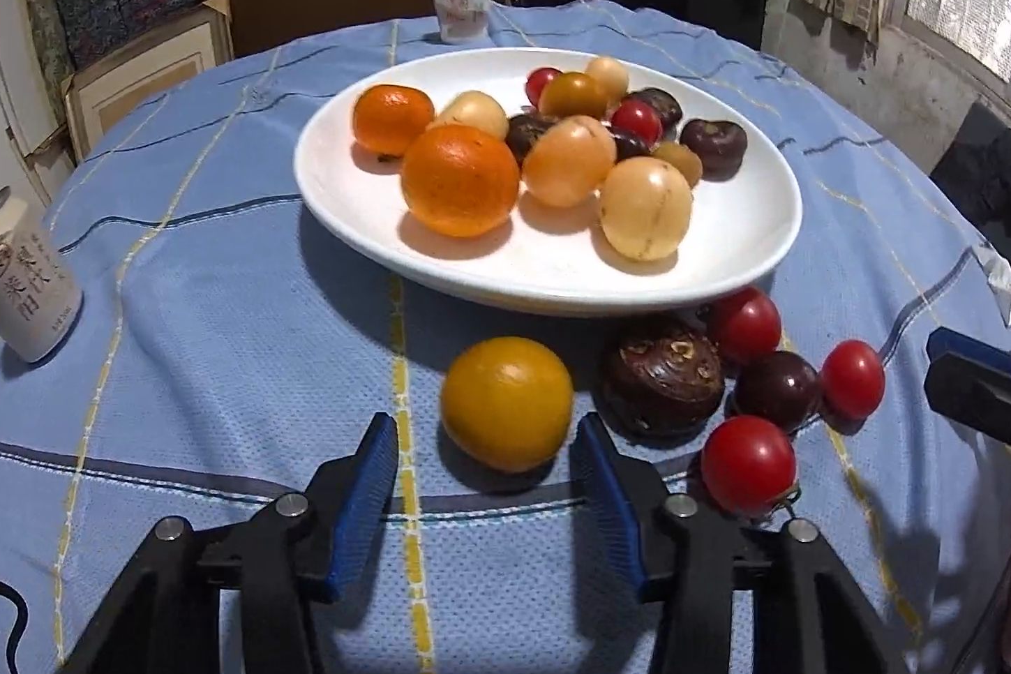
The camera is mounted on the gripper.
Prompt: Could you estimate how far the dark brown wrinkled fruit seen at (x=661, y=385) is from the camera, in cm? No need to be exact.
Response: ~12 cm.

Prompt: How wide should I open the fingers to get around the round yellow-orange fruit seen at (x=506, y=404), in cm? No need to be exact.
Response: ~4 cm.

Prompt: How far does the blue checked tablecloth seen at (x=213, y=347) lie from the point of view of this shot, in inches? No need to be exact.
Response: ~6 in.

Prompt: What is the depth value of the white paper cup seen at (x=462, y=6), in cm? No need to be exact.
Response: ~37 cm.

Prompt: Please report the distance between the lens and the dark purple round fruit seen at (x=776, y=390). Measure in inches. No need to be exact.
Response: ~4 in.

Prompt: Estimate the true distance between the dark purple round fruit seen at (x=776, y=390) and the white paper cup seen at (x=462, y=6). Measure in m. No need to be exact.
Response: ~0.45 m.

